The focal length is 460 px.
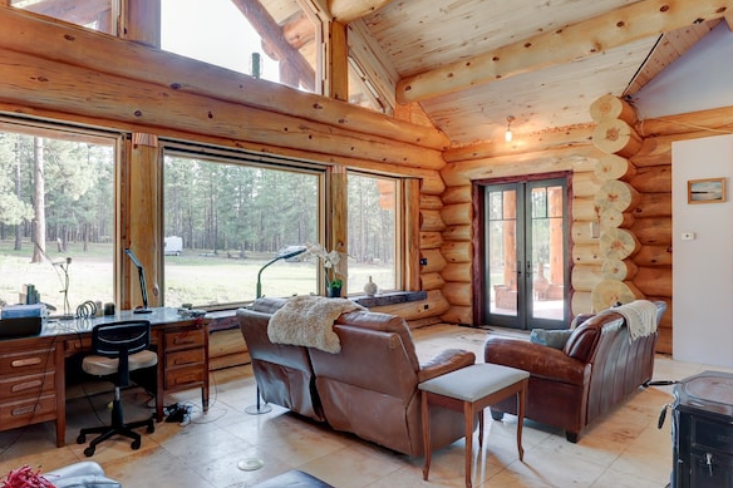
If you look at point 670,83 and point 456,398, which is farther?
point 670,83

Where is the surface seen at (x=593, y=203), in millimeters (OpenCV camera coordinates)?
(3105, -553, 6342)

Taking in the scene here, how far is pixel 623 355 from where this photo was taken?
3.75 m

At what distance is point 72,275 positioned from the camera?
423 centimetres

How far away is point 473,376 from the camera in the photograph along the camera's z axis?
2815mm

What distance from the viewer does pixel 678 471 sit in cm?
169

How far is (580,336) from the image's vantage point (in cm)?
327

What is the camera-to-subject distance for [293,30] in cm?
600

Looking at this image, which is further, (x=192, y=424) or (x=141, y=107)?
(x=141, y=107)

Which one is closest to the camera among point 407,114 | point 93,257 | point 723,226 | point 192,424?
point 192,424

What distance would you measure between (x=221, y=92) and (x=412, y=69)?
120 inches

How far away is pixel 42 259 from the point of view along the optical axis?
4074mm

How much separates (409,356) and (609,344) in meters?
1.64

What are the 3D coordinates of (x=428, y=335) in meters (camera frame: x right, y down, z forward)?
(0.94, 1.38, 6.96)

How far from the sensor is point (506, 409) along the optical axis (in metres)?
3.55

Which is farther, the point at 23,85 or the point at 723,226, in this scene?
the point at 723,226

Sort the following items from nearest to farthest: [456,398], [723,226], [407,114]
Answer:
1. [456,398]
2. [723,226]
3. [407,114]

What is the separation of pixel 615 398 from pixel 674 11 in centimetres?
369

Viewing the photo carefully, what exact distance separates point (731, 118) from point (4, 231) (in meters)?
7.41

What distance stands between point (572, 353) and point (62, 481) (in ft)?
10.0

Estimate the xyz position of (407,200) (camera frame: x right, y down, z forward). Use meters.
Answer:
(0.65, -0.71, 7.40)

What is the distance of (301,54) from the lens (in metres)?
6.05

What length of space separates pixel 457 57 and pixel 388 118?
125cm
